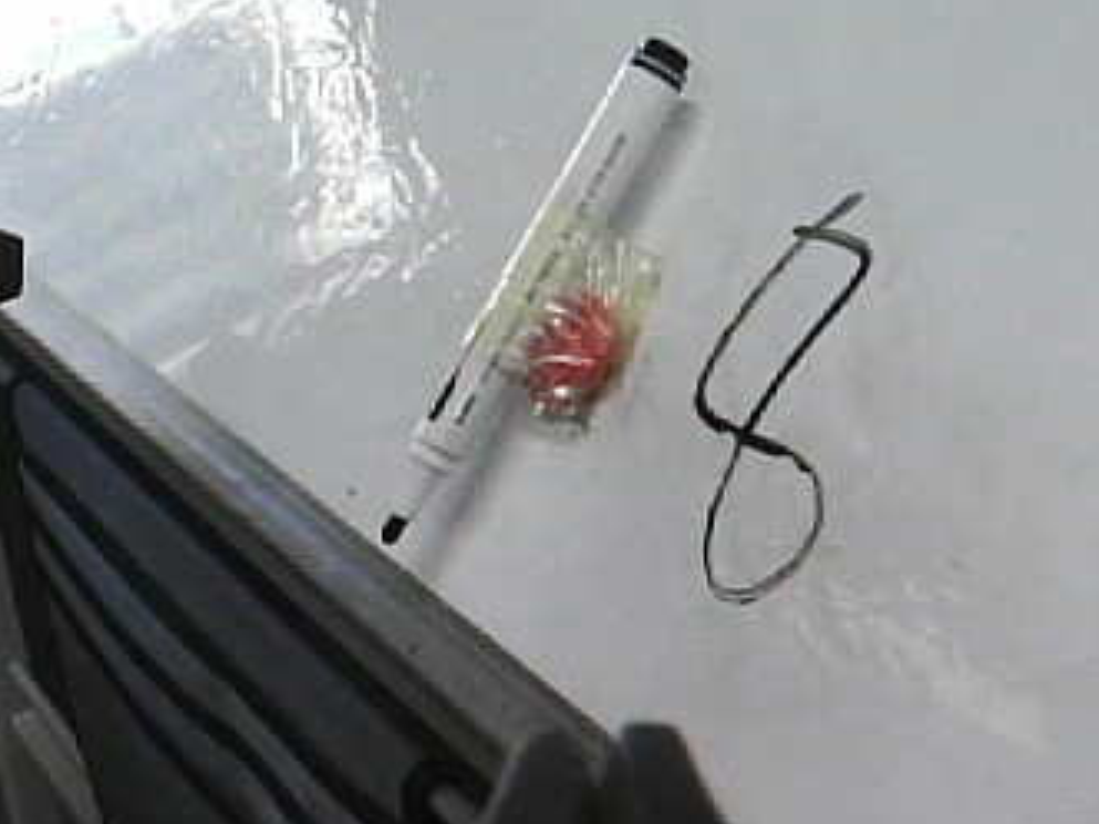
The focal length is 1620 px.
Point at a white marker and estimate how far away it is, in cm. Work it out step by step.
Pixel: (635, 107)
Endpoints: (386, 539), (671, 47)
Size in pixels = sqrt((671 - 386)^2 + (539 - 47)^2) = 569 px
Actual size ≈ 14.6 cm
Depth = focal length * actual size / size in pixels = 1620 * 14.6 / 569 = 41.6 cm
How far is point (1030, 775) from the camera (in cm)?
28.9
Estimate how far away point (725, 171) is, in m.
0.39
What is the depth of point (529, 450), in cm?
40.3
